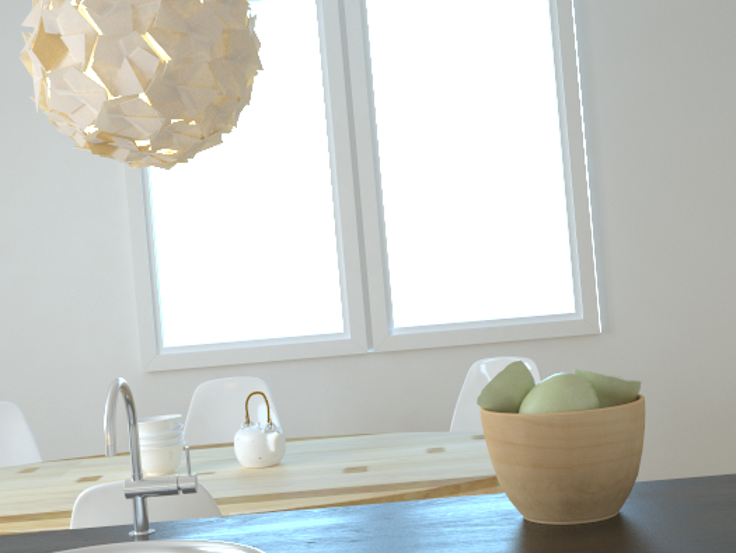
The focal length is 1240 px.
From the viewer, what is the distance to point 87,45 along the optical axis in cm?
311

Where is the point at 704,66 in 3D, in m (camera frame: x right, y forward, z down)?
(1.38, 5.09, -0.86)

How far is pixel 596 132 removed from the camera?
5.10 metres

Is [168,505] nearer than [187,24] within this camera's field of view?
Yes

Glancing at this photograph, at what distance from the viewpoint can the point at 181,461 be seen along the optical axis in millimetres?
3752

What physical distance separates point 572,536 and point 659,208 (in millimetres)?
3827

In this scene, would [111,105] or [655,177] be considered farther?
[655,177]

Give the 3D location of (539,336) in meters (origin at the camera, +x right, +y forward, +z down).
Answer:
(0.70, 5.07, 0.24)

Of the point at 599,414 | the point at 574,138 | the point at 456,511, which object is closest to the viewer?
the point at 599,414

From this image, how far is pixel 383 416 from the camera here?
5.13 metres

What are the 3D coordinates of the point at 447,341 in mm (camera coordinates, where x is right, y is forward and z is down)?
(327, 5073, 266)

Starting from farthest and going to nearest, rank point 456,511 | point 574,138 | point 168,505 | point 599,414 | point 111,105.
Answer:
point 574,138 → point 111,105 → point 168,505 → point 456,511 → point 599,414

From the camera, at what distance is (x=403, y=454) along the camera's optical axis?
3.53m

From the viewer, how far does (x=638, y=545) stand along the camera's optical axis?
138cm

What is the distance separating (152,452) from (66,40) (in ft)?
3.81

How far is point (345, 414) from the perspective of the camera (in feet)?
16.8

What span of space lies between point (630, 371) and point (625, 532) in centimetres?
376

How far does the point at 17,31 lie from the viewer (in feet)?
16.8

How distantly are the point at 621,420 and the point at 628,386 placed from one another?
7 cm

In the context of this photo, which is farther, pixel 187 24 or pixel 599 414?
pixel 187 24

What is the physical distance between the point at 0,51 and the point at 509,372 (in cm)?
410

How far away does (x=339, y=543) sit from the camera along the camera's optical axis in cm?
151

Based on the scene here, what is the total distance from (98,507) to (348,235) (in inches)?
108
